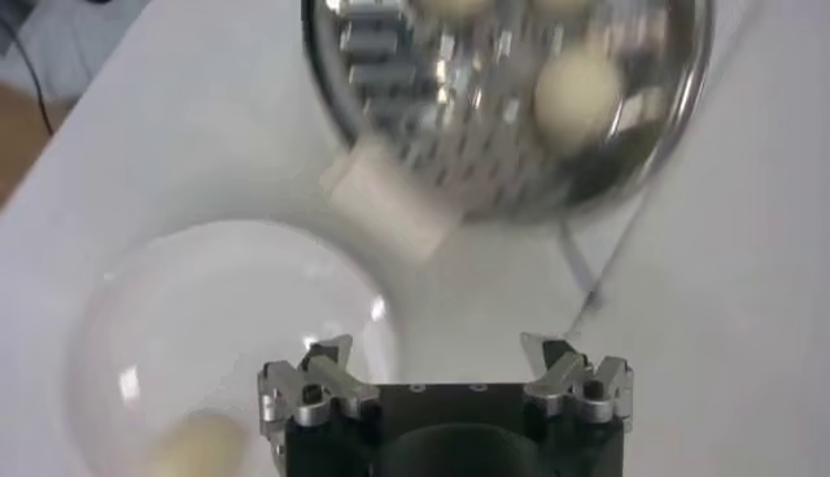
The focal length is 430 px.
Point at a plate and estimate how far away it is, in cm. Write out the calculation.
Position in the image: (237, 290)
Edge pixels: (70, 350), (395, 347)
Apparent size = √((395 − 70)² + (350 − 347)²) = 325 px
Physical size ≈ 30.4 cm
Depth = focal length × physical size ÷ apparent size = 430 × 30.4 ÷ 325 = 40.2 cm
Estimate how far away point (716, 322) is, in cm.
62.5
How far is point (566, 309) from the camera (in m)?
0.56
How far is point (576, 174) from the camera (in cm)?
35.7
